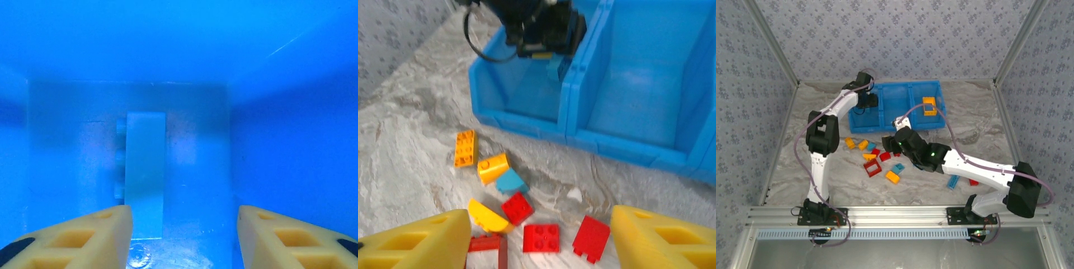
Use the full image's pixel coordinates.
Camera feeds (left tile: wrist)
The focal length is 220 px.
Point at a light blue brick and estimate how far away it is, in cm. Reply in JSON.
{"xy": [144, 173], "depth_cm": 10.7}
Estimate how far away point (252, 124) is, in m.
0.122
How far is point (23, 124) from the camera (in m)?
0.121
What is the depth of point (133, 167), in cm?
10.6
